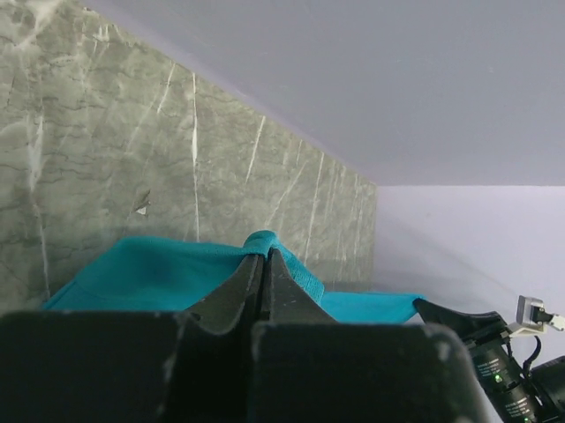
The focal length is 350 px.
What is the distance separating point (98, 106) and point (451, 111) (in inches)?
10.79

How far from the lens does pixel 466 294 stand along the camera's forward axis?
671 millimetres

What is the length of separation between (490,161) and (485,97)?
0.816ft

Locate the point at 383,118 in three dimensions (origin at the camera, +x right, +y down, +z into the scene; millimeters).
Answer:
(96, -90, 324)

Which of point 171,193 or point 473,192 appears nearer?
point 171,193

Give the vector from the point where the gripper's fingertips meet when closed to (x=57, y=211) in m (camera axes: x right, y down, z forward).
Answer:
(-0.094, -0.019, 0.004)

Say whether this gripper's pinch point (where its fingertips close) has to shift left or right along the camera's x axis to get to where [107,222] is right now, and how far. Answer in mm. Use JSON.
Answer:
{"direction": "left", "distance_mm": 83}

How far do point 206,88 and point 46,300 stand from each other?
16.3 centimetres

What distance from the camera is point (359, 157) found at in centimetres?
47.9

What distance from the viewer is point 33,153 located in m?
0.144

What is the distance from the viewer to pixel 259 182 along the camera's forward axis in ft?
1.010

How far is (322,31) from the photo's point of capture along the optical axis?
0.189 meters

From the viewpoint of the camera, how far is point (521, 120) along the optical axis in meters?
0.310

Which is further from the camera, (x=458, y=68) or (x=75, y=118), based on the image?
(x=458, y=68)

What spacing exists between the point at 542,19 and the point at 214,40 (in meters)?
0.172

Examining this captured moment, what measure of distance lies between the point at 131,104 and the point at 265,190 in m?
0.151

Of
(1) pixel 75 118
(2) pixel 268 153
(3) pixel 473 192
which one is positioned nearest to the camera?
(1) pixel 75 118

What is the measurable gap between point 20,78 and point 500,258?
2.440 ft

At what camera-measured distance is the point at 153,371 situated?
3.1cm

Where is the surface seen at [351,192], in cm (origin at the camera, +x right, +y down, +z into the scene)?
(11.5, -3.4, 56.2)

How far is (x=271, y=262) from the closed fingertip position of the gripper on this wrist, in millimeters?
27

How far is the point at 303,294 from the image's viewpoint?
0.093 m

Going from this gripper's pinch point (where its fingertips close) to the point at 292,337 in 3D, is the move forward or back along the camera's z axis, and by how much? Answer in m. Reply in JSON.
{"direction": "back", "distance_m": 0.117}

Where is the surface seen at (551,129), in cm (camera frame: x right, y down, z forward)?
(26.1, -8.2, 33.0)

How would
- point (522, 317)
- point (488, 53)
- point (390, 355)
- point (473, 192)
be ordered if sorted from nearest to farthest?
point (390, 355)
point (488, 53)
point (522, 317)
point (473, 192)

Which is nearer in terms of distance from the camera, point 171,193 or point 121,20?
point 121,20

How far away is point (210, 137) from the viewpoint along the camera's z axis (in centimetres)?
24.5
